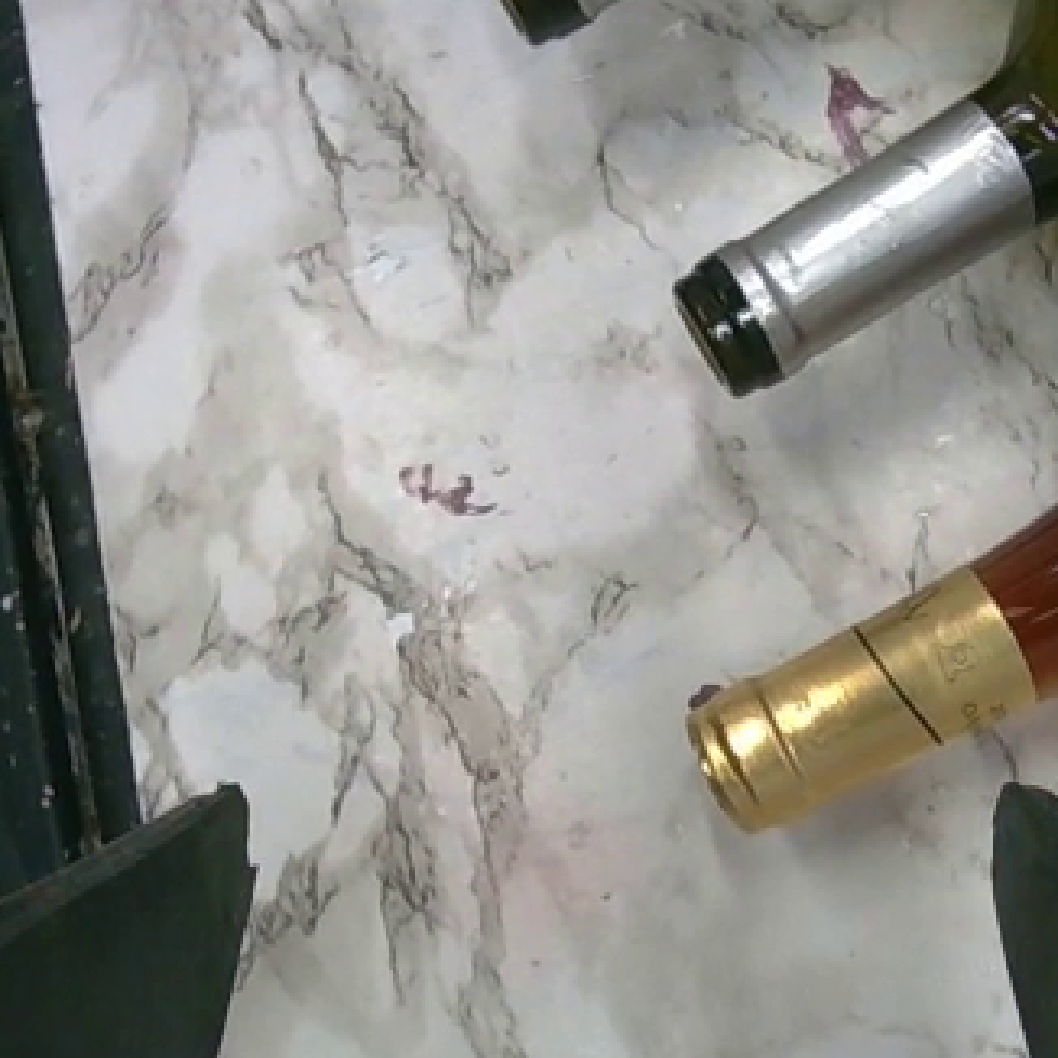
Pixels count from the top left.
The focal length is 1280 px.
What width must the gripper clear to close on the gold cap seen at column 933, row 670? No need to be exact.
Roughly 1 inch.
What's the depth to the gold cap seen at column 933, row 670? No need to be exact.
Roughly 9 inches.
